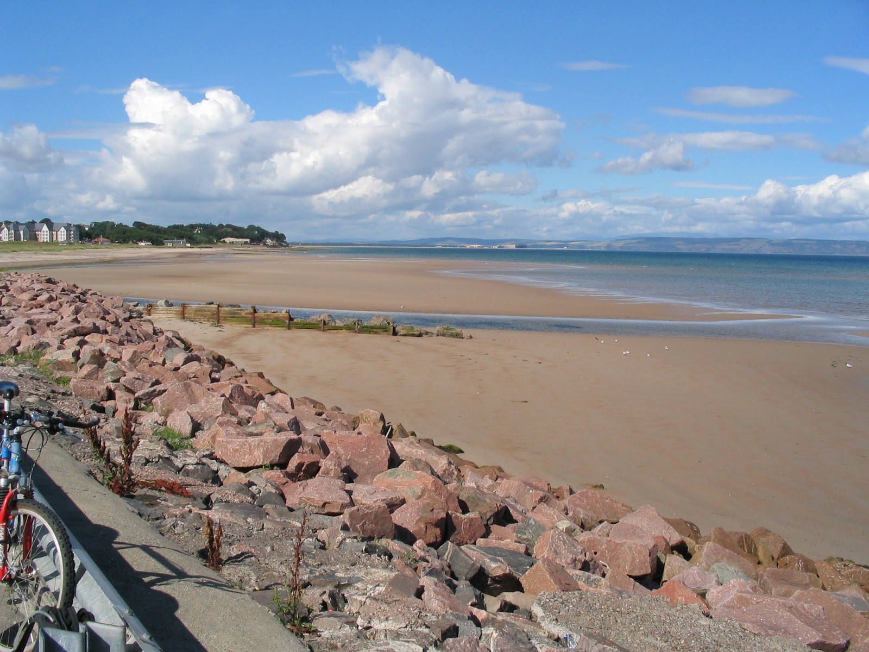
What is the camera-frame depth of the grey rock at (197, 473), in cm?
600.8
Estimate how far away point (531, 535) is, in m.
6.176
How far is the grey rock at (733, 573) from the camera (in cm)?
582.8
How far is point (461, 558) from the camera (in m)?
4.969
